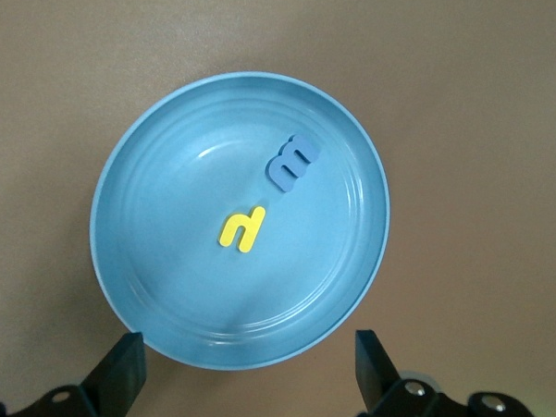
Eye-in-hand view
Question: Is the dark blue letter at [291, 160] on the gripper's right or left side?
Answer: Right

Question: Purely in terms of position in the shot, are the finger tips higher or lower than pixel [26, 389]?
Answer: Higher

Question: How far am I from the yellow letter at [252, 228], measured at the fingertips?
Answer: 90 millimetres

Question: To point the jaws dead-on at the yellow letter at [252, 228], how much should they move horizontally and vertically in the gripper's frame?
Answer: Left by 4 millimetres; up by 35 millimetres

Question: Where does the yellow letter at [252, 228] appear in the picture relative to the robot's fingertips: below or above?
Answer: Above

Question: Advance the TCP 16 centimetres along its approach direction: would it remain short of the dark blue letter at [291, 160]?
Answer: No

